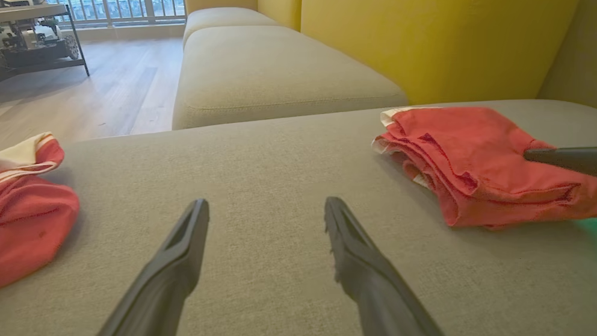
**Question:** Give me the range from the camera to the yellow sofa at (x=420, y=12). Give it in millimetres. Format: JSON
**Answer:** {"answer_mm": 744}

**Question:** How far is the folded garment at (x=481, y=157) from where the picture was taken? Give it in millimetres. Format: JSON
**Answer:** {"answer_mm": 273}

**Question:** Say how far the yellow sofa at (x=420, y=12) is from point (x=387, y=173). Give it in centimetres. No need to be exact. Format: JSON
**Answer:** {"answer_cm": 60}

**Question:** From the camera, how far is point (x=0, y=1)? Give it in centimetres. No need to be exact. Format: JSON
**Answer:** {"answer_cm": 188}

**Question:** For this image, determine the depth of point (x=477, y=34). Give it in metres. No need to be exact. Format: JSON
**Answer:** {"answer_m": 0.66}

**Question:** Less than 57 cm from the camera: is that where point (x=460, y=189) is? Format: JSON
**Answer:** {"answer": true}

